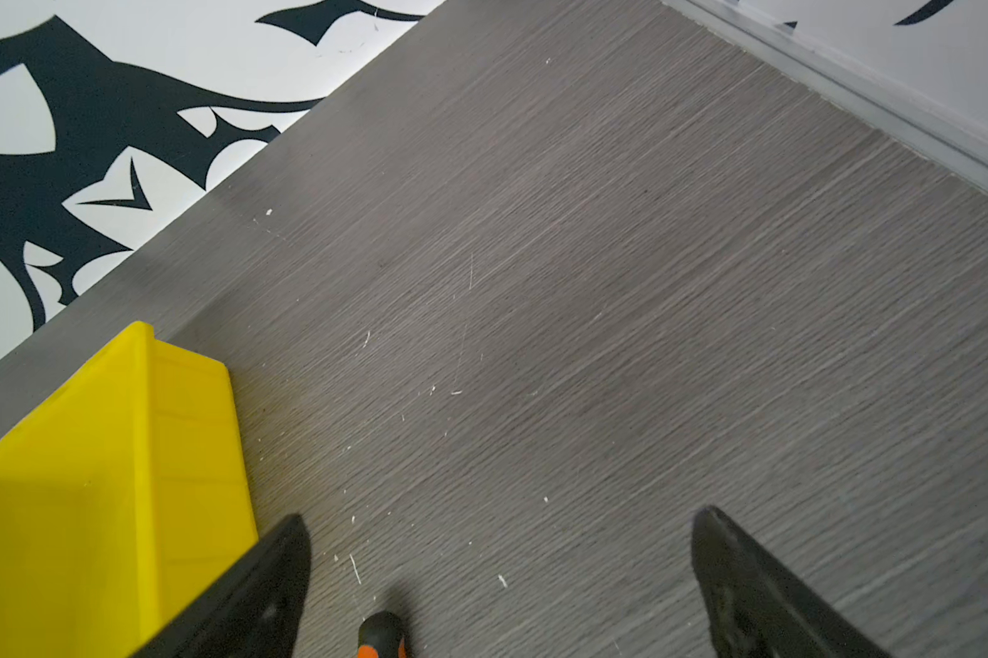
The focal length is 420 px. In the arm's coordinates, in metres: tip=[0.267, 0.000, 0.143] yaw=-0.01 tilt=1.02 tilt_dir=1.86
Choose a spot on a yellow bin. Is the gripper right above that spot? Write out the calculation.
Yellow bin: at (103, 515)
Going straight down, the gripper lands at: (626, 516)
Gap right in the picture ≈ -0.408 m
Gap up in the picture ≈ 0.002 m
Picture right, in the arm's axes = (cos(yaw), sin(yaw)) = (cos(-0.01), sin(-0.01)) = (1.000, -0.010)
Picture up, in the arm's axes = (-sin(yaw), cos(yaw)) = (0.010, 1.000)
Move = gap right × picture right + gap up × picture up = -0.408 × (1.000, -0.010) + 0.002 × (0.010, 1.000) = (-0.408, 0.006) m
Goal = tip + move = (0.267, 0.000) + (-0.408, 0.006) = (-0.141, 0.006) m
Length of the move = √((-0.408)² + 0.006²) = 0.408 m
Lined up (within 0.02 m)? 0.408 ≥ 0.02, so no
